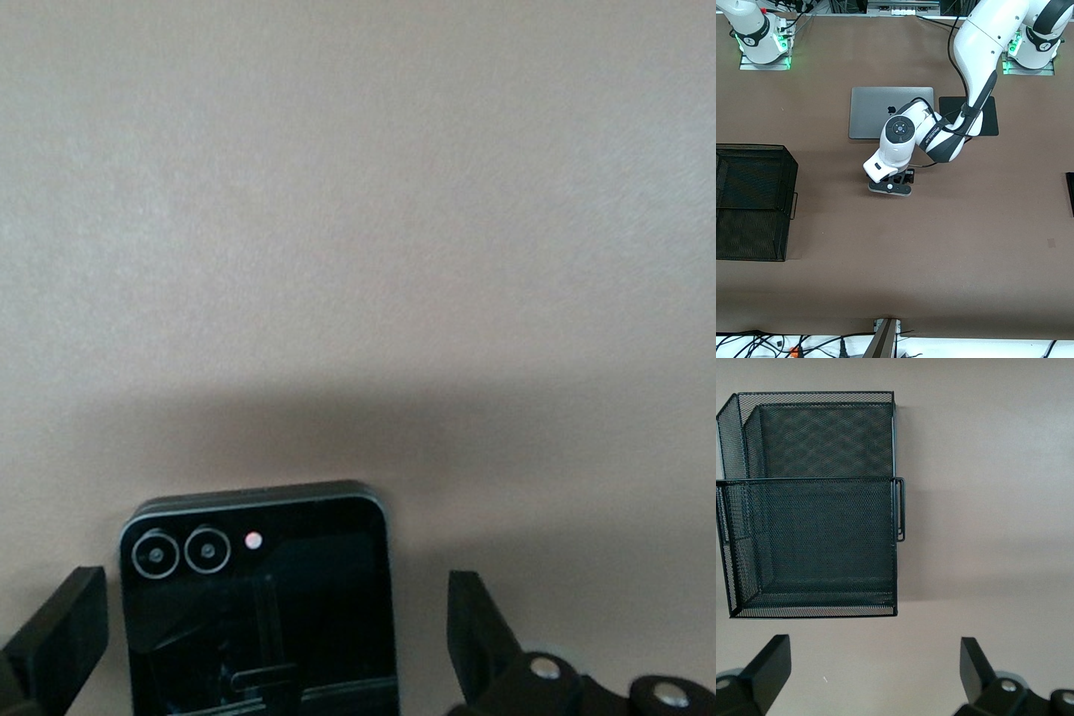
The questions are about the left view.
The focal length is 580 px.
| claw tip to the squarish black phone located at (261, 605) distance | 16 mm |
